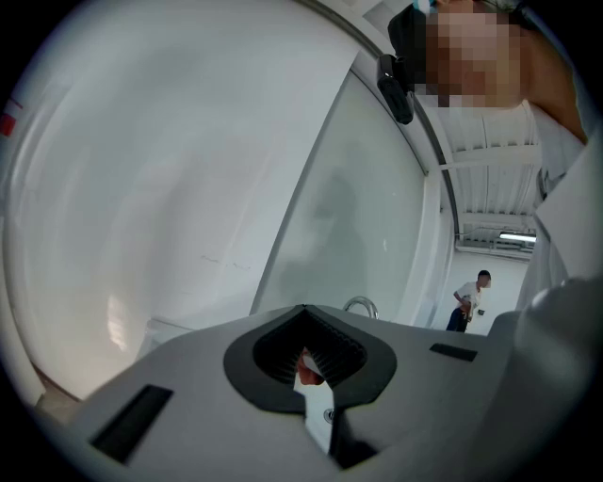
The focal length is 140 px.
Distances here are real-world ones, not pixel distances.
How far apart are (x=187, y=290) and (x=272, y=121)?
19.15 inches

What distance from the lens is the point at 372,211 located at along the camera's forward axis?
2.621 ft

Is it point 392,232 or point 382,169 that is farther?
point 392,232

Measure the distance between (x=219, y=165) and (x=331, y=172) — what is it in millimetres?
499

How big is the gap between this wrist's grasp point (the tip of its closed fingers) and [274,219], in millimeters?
278

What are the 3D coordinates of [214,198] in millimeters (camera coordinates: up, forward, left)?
(92, 284, 195)

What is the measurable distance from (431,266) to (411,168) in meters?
1.03

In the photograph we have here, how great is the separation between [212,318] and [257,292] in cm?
21.4

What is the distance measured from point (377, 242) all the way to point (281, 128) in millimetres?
816

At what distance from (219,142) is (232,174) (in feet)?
0.30

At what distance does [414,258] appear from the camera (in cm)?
126.4

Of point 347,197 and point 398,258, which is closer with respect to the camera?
point 347,197

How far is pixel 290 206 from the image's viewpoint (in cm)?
54.1

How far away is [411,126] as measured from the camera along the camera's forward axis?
3.225 ft

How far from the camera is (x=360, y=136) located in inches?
28.58

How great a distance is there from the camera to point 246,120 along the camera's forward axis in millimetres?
296

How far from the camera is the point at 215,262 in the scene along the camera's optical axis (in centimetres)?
29.3

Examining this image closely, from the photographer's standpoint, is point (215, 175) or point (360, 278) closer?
point (215, 175)

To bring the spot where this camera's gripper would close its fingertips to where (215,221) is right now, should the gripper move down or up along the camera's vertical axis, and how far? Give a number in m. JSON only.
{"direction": "up", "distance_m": 0.092}

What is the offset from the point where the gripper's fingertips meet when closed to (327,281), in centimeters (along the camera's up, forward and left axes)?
(-14.8, 54.5, -11.7)

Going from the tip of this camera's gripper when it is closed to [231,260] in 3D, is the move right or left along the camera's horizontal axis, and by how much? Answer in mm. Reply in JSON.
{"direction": "left", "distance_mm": 171}

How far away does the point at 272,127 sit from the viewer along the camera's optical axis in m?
0.33

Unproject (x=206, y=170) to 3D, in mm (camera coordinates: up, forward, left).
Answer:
(155, 269, 214)

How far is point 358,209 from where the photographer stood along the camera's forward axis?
0.73 metres

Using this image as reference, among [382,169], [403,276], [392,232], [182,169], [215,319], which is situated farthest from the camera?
[403,276]

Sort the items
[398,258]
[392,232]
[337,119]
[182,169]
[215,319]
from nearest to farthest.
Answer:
[182,169] → [215,319] → [337,119] → [392,232] → [398,258]

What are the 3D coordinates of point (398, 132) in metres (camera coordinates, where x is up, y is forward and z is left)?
(1.026, 1.014, -0.929)
